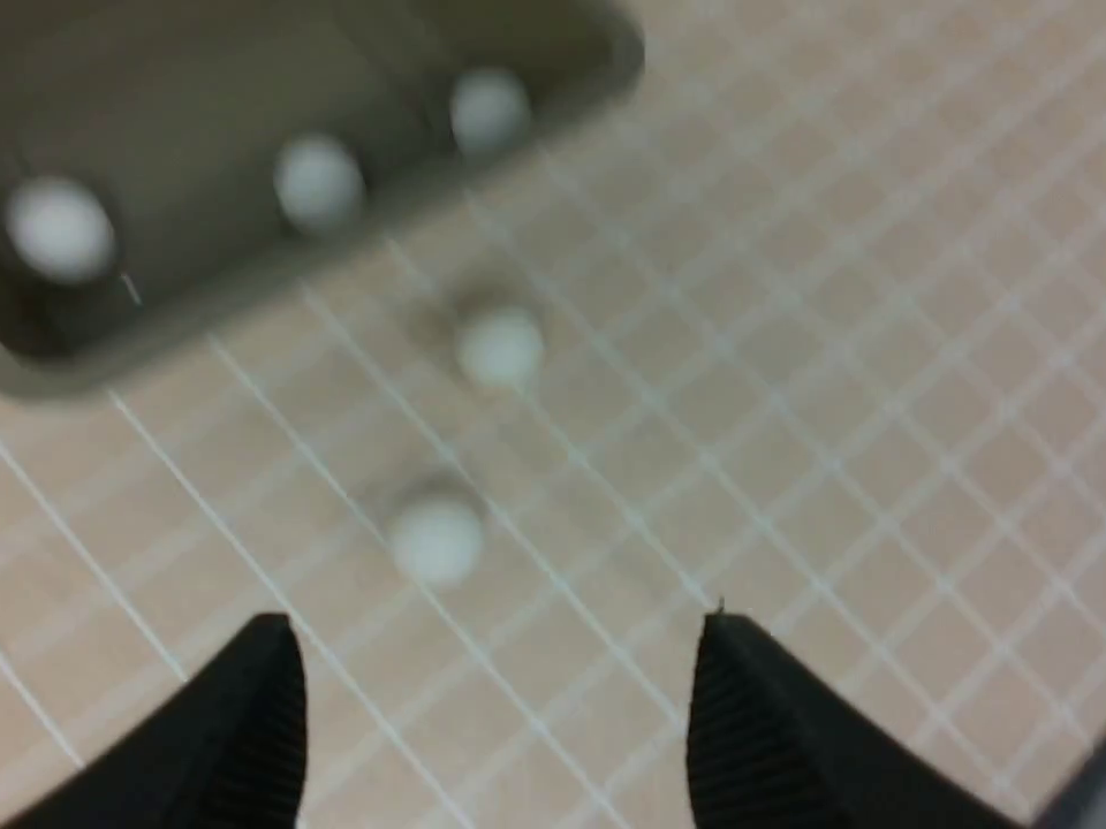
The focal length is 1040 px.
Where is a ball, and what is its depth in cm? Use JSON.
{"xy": [58, 226], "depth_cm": 41.3}
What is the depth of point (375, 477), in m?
0.43
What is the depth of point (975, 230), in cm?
53.0
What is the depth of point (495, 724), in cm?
41.3
